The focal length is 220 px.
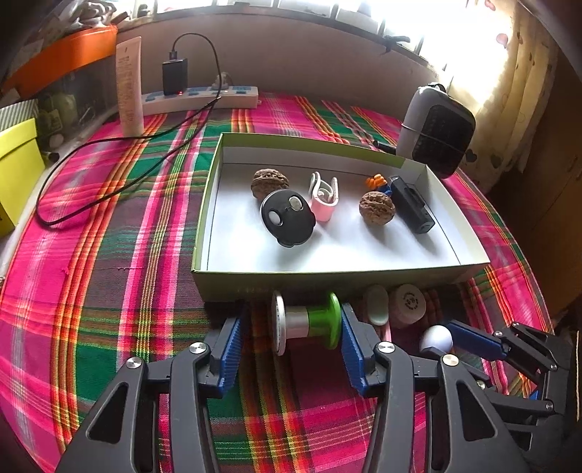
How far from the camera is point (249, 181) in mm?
194

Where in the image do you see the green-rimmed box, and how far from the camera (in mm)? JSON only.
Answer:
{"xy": [327, 282], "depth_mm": 117}

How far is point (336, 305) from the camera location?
4.15 inches

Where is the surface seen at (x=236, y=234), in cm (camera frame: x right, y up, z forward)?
(-3.9, 0.9, 15.6)

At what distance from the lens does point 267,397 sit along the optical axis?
100mm

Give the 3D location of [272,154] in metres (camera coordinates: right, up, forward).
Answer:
(-0.018, 0.090, 0.206)

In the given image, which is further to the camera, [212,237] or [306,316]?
[212,237]

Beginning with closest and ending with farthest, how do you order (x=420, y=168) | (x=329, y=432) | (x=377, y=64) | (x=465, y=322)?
(x=329, y=432), (x=465, y=322), (x=420, y=168), (x=377, y=64)

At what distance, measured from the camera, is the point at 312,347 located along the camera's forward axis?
0.396 ft

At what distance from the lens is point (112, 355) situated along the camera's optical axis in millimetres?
90

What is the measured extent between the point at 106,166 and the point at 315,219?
24.6 cm

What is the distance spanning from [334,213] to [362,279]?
83mm

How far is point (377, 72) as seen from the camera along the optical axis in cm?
42.6

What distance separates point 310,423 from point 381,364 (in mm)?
59

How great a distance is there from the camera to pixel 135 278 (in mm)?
123

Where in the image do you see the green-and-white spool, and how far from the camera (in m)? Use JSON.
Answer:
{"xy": [307, 324], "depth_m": 0.106}

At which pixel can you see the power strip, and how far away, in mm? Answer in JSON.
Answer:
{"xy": [200, 100], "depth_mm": 289}

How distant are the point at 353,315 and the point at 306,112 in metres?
0.374

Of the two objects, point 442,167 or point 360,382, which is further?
point 442,167

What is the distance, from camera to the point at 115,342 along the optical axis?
0.096m
